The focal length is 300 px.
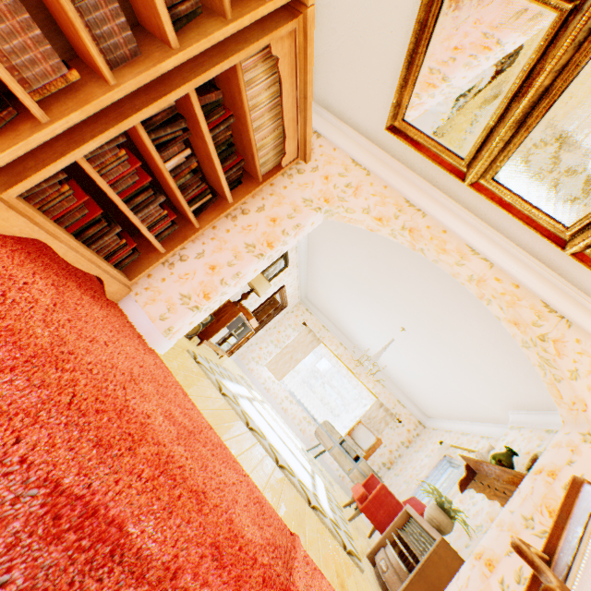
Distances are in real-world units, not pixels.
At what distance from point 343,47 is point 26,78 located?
8.63 ft

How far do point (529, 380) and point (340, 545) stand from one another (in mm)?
3253

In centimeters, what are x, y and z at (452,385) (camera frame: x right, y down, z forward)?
(321, 184, 605)

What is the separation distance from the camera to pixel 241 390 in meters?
5.66

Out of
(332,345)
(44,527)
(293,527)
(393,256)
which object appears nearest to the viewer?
(44,527)

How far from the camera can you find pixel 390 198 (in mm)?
3223

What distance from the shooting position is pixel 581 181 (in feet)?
6.92

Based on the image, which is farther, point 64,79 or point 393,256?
point 393,256

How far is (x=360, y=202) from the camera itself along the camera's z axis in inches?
126

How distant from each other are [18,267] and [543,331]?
3942 mm

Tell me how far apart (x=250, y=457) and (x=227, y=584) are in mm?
1782

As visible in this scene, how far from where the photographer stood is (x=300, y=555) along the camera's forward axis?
6.45ft

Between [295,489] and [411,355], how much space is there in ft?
13.8

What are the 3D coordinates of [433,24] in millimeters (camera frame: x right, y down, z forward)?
(996, -1956, 2133)

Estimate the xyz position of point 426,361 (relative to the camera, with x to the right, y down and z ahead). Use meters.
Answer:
(2.75, 1.39, 6.23)

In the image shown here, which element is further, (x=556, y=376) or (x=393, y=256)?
(x=393, y=256)

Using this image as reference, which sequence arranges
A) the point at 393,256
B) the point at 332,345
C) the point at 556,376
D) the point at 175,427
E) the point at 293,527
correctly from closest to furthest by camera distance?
the point at 175,427, the point at 293,527, the point at 556,376, the point at 393,256, the point at 332,345

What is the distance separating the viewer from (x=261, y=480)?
8.66ft

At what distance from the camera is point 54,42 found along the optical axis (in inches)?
64.6

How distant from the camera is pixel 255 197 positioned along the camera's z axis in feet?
10.8

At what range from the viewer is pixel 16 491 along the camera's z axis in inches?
29.5

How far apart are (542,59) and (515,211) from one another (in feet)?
3.66

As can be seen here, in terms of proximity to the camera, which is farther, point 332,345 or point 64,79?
point 332,345
